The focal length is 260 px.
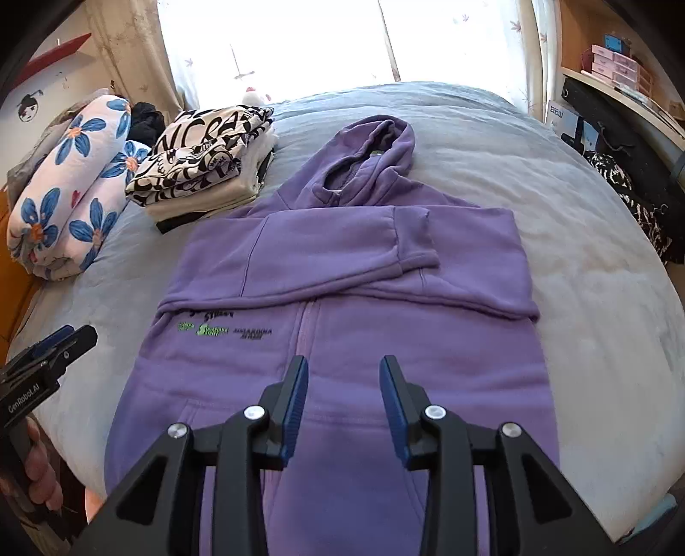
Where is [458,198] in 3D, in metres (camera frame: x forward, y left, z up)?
(0.364, -0.180, 0.151)

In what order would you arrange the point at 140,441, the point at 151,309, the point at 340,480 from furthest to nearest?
the point at 151,309
the point at 140,441
the point at 340,480

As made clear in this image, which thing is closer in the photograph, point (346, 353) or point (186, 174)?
point (346, 353)

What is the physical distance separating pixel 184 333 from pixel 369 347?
230 mm

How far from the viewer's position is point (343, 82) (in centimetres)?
95.0

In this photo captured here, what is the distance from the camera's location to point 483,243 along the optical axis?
0.302 metres

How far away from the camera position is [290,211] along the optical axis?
0.378 metres

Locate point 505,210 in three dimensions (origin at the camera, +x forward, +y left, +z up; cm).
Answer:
(32.4, -24.2, 12.7)

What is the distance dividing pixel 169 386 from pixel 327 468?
20.1cm

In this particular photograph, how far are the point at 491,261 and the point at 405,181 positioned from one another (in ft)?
0.591

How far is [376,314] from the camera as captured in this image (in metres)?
0.272

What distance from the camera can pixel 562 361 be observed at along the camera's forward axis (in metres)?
0.201

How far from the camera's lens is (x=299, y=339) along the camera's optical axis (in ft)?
0.877

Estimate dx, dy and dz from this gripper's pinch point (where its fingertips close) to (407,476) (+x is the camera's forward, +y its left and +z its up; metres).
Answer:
(0.035, -0.048, -0.104)

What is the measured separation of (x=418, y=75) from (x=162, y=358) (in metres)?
1.363

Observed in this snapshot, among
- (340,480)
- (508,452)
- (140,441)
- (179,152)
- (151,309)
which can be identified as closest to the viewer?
(508,452)

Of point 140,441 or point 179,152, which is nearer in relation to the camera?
point 140,441

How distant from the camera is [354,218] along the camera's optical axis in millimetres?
349

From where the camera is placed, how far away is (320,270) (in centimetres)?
31.3

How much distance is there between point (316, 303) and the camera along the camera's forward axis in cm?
29.4

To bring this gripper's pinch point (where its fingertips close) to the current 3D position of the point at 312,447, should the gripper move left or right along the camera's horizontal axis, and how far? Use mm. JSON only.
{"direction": "left", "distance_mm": 27}

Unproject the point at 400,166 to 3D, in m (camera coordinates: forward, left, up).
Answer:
(0.393, -0.095, 0.215)

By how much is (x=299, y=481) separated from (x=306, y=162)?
0.507 meters

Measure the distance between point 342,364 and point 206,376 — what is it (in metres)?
0.151

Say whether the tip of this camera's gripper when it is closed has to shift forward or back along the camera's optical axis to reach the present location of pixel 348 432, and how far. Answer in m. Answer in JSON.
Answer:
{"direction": "forward", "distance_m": 0.066}

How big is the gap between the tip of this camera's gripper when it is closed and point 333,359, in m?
0.122

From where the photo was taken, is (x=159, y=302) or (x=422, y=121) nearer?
(x=159, y=302)
